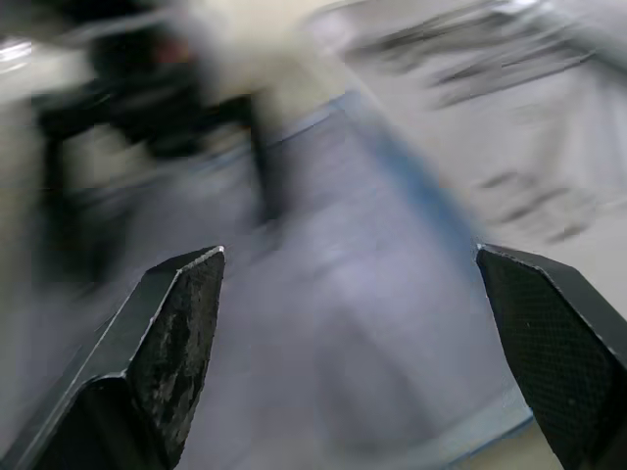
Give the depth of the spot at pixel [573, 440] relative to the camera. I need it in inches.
Estimated at 2.5 in.

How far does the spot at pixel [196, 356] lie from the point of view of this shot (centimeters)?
Roughly 7.7 cm from the viewpoint.

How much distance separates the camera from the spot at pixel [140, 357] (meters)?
Around 0.057 m.

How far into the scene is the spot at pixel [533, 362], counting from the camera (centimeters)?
I'd say 7.5 cm.

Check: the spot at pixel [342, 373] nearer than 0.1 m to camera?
No.

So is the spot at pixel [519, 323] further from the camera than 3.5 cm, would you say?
Yes.

